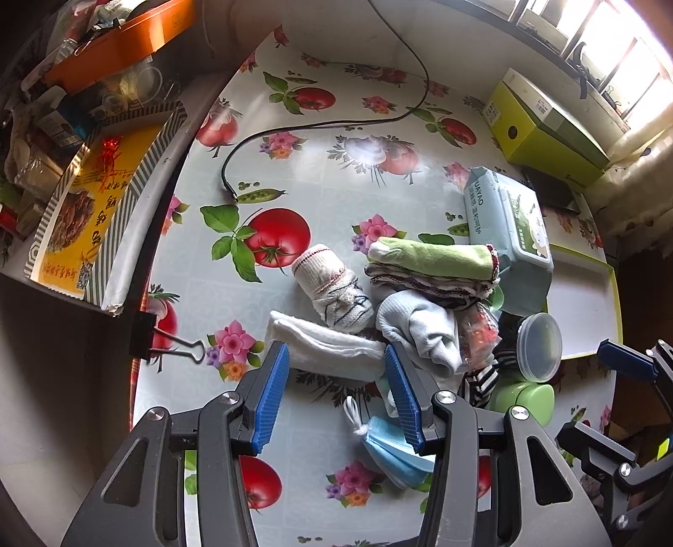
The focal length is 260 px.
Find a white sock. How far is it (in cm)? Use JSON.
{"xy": [335, 293], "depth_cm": 20.5}
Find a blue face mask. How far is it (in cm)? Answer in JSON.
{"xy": [382, 437], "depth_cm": 19.2}
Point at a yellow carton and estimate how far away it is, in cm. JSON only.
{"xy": [526, 141], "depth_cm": 29.0}
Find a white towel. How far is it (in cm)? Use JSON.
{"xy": [321, 350], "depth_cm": 20.1}
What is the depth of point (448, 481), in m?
0.044
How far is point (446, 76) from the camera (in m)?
0.360
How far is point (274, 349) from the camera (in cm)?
11.2
